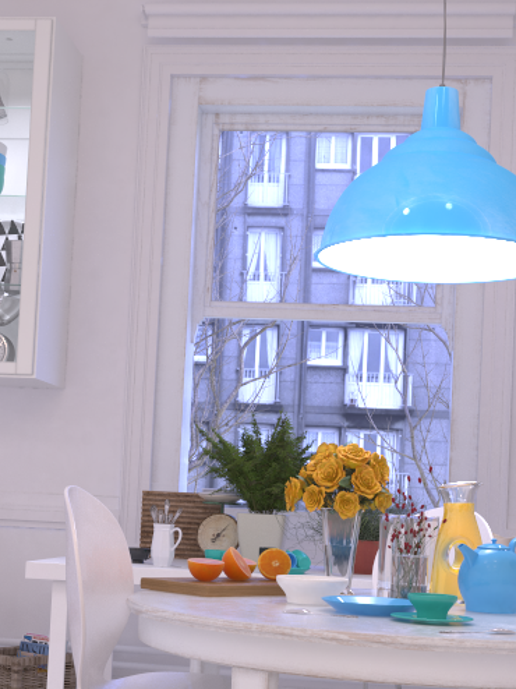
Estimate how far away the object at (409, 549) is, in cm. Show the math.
Endpoints: (412, 514), (404, 597)
Physical span ≈ 18.3 cm
Apparent span = √((412 − 404)² + (597 − 514)²) = 83 px
Focal length ≈ 1240 px
Distance from the camera = focal length × physical span ÷ apparent span = 1240 × 18.3 ÷ 83 = 273.4 cm
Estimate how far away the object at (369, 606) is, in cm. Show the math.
Endpoints: (327, 603), (413, 608)
Physical span ≈ 16.2 cm
Apparent span = √((413 − 327)² + (608 − 603)²) = 86 px
Distance from the camera = focal length × physical span ÷ apparent span = 1240 × 16.2 ÷ 86 = 233.6 cm
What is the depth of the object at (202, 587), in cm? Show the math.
Endpoints: (140, 587), (281, 587)
Physical span ≈ 30.9 cm
Apparent span = 281 − 140 = 141 px
Distance from the camera = focal length × physical span ÷ apparent span = 1240 × 30.9 ÷ 141 = 271.7 cm
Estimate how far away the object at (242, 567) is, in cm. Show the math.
Endpoints: (188, 565), (291, 563)
Physical span ≈ 22.8 cm
Apparent span = √((291 − 188)² + (565 − 563)²) = 103 px
Distance from the camera = focal length × physical span ÷ apparent span = 1240 × 22.8 ÷ 103 = 274.5 cm
